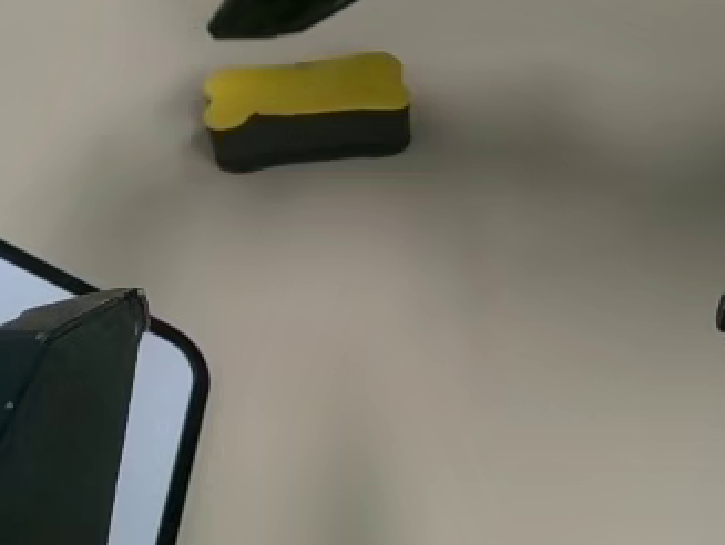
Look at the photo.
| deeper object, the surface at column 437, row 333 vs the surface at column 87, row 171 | the surface at column 87, row 171 |
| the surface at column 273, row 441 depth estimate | 8.9 in |
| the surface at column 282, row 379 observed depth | 9.4 in |
